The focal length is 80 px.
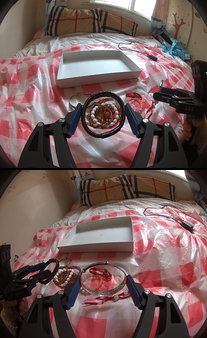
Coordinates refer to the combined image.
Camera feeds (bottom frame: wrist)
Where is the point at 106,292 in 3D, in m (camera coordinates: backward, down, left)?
(-0.125, 0.061, -0.004)

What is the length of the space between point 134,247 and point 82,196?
3.197 ft

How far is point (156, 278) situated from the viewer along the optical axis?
14.0cm

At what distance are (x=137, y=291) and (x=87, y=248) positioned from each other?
0.670ft

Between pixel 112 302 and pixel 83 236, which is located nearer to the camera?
pixel 112 302

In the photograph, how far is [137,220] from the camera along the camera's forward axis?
12.65 inches

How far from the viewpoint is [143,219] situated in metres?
0.307

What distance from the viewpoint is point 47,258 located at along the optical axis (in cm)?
29.8

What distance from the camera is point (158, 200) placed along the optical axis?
1.487ft

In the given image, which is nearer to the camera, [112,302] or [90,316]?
[90,316]

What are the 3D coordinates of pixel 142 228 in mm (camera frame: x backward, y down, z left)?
(-262, -106, -146)

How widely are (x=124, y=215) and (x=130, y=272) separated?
371mm

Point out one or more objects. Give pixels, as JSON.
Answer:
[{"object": "red cord bracelet", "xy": [101, 272]}, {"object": "silver engraved bangle", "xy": [110, 291]}, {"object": "black bracelet", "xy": [57, 264]}]

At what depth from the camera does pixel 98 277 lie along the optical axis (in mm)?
187

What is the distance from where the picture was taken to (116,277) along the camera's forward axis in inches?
6.87

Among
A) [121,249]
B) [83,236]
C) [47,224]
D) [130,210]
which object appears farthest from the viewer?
[47,224]

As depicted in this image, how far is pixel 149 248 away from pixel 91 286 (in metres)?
0.178

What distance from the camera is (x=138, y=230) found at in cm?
26.5
